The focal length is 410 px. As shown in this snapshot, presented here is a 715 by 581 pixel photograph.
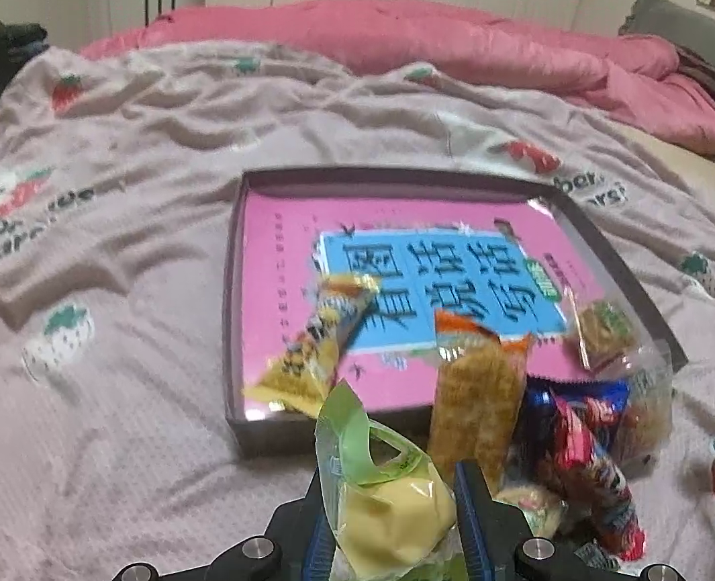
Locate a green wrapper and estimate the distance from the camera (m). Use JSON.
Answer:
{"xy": [395, 511], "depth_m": 0.093}

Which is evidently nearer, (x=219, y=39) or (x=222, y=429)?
(x=222, y=429)

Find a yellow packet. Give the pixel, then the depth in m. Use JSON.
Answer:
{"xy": [321, 343], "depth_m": 0.205}

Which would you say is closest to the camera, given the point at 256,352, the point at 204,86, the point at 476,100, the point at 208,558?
the point at 208,558

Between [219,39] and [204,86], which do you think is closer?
[204,86]

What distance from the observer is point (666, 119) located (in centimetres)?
87.1

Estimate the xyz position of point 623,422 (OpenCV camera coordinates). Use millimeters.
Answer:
(142, 67, 181)

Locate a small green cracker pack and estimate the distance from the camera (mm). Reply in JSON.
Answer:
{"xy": [607, 333], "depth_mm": 236}

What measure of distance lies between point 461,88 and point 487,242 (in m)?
0.345

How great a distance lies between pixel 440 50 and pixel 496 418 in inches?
28.84

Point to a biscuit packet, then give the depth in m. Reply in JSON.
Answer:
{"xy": [476, 400], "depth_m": 0.162}

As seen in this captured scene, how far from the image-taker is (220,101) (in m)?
0.441

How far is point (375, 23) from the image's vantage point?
0.705 m

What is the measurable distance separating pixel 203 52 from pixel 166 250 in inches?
16.88

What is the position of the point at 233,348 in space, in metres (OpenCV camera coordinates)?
(-0.067, 0.029, 0.213)

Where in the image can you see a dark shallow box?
(235,306)

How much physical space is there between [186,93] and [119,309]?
0.355 m

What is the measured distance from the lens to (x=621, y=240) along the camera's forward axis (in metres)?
0.368

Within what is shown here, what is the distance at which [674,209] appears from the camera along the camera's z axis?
0.445 m

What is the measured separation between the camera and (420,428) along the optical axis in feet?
0.645

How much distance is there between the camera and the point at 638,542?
0.519 feet

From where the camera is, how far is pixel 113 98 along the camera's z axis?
0.460m
